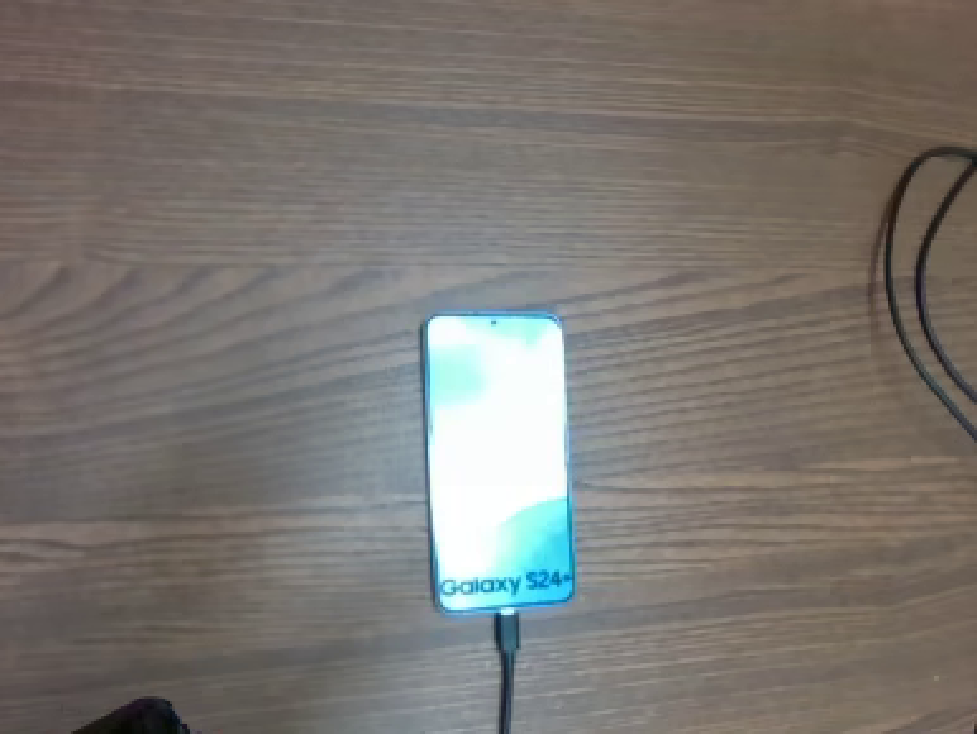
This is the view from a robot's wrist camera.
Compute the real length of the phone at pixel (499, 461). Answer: About 6.3 inches.
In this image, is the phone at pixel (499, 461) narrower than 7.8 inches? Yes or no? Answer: Yes.
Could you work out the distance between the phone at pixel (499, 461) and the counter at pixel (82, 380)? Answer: About 8.1 inches.
